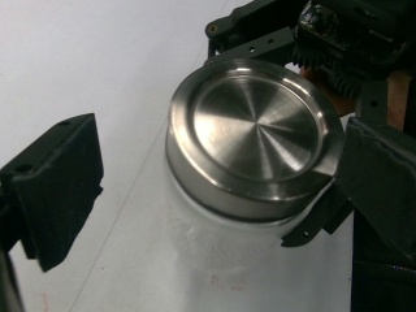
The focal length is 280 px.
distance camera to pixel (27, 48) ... 344 millimeters
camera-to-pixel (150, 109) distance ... 307 millimeters
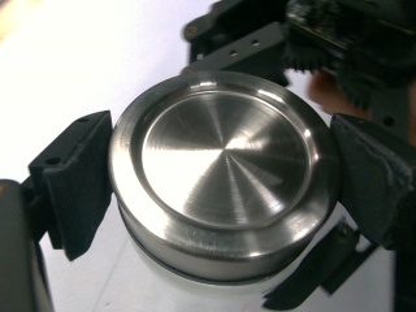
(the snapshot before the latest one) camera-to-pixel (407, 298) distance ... 223 millimeters
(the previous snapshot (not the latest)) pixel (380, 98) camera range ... 130 millimeters
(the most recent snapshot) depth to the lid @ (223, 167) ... 86 millimeters
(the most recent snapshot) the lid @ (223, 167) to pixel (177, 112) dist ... 25 millimeters
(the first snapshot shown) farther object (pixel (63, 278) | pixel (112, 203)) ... pixel (112, 203)
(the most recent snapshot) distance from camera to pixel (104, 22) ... 393 millimeters
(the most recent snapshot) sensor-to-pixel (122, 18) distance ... 393 millimeters
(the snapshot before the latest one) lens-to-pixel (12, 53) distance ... 338 millimeters
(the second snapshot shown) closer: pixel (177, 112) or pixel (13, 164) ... pixel (177, 112)
